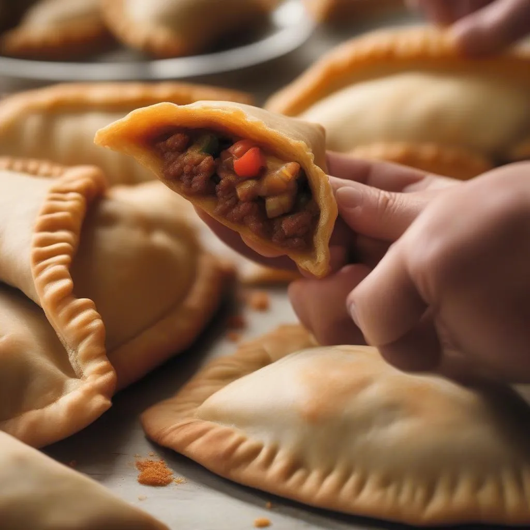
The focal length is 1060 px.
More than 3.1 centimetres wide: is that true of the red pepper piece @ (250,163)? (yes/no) No
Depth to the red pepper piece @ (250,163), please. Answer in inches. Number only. 15.9
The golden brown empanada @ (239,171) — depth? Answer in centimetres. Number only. 40.6
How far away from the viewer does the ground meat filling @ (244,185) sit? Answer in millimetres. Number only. 407
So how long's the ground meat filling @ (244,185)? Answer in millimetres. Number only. 70
